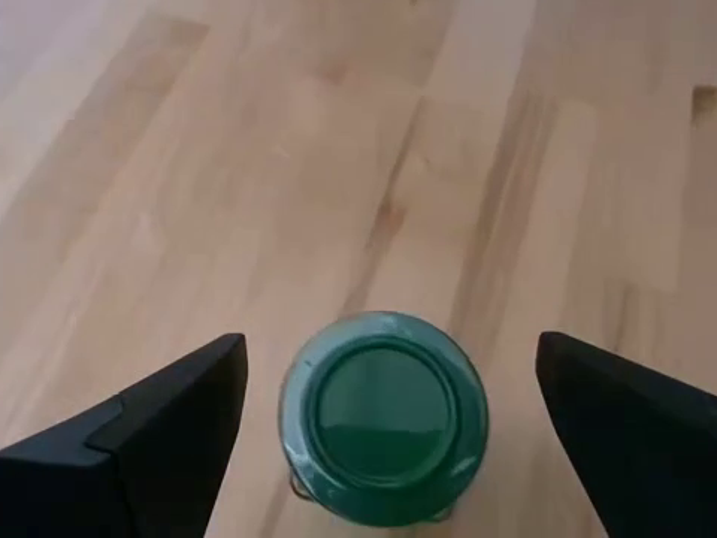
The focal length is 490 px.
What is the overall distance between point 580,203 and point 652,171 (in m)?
0.044

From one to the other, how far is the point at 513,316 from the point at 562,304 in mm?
24

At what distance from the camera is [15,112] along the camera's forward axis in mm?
274

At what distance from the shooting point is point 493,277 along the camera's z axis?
22.8 cm

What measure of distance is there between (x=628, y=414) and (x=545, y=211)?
18.0cm

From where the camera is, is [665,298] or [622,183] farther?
[622,183]

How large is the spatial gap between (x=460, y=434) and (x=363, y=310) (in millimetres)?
126

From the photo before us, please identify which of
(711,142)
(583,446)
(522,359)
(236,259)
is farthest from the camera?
(711,142)

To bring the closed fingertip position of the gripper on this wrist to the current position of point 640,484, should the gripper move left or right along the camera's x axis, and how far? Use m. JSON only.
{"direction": "right", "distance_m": 0.037}

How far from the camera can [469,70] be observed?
28.0cm

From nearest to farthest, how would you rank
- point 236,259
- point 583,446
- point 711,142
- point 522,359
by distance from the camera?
point 583,446 → point 522,359 → point 236,259 → point 711,142

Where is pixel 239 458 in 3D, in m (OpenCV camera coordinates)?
(-0.049, 0.078, 0.196)

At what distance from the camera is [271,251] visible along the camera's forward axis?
0.235 meters

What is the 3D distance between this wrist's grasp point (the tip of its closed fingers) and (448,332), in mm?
113

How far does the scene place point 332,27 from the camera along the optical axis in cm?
29.7

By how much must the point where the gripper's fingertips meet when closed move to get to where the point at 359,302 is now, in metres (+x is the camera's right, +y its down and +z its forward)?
(-0.006, -0.005, 0.114)

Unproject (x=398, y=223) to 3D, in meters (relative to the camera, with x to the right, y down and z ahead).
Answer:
(0.019, -0.022, 0.240)

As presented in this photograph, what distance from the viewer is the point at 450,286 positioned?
0.742 ft

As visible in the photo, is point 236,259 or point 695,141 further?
point 695,141

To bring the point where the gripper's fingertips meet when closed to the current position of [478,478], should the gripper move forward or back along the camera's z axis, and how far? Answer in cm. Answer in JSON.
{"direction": "forward", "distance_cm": 8.2}

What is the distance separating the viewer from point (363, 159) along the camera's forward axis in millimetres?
257

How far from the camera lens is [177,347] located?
0.215m

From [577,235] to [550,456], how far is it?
4.10 inches

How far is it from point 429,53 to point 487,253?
13.2 centimetres

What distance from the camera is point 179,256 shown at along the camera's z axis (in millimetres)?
234

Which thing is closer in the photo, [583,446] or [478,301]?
[583,446]

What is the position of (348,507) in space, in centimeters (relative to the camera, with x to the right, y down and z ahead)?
(-0.2, 4.6, 9.3)
